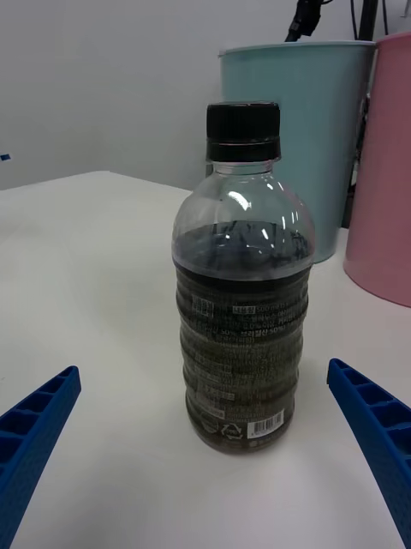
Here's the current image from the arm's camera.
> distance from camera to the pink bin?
322 mm
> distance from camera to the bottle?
135 mm
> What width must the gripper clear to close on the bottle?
60 mm
